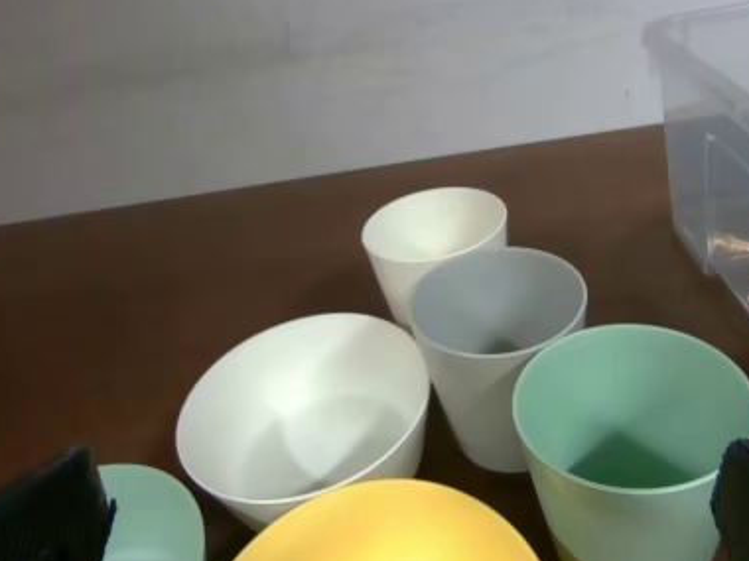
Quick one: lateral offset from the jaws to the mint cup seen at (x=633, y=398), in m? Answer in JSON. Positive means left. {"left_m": -0.086}
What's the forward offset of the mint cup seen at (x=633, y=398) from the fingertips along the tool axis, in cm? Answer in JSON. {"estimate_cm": 13.2}
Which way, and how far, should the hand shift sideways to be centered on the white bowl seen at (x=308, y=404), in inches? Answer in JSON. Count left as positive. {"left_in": 2.4}
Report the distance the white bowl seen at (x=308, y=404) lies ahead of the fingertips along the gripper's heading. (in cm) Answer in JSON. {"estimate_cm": 21.1}
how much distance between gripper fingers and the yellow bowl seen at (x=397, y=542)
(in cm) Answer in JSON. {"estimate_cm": 16.9}
